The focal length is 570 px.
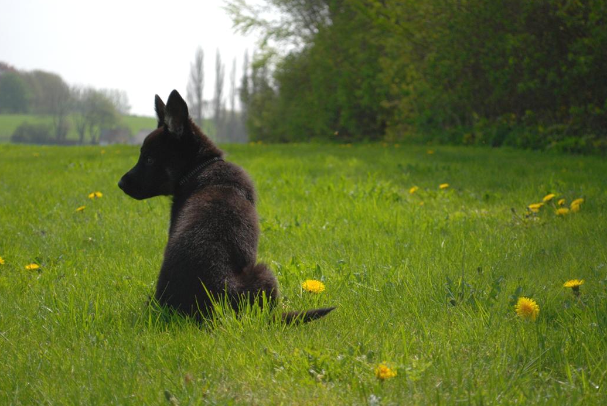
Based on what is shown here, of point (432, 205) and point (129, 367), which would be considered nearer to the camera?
point (129, 367)

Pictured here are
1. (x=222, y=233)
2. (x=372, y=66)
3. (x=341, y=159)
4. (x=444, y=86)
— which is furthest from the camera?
(x=372, y=66)

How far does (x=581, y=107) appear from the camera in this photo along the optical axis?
992 cm

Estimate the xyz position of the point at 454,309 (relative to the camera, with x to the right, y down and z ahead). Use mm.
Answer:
(746, 522, 2781)

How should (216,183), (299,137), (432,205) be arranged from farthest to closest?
(299,137) > (432,205) > (216,183)

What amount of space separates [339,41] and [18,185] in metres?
14.5

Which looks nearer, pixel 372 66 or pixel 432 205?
pixel 432 205

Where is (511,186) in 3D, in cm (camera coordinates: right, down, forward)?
(241, -20, 651)

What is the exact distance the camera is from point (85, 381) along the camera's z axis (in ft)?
7.20

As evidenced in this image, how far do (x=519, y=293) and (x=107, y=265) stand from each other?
259 centimetres

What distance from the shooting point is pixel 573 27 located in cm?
980

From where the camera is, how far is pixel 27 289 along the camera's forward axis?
3437mm

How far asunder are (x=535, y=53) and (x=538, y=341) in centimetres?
939

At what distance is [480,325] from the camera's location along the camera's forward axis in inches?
99.5

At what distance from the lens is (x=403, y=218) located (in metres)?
4.96

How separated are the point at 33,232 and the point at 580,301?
14.1 feet

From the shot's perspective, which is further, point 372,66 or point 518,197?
point 372,66

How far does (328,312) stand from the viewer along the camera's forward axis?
8.76 ft

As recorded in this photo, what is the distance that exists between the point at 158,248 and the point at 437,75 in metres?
10.8

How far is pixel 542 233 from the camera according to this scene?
170 inches

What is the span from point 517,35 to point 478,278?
8957 mm

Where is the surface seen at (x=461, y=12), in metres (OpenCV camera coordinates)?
(3.48, -4.20, 12.34)

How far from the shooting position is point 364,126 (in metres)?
19.9
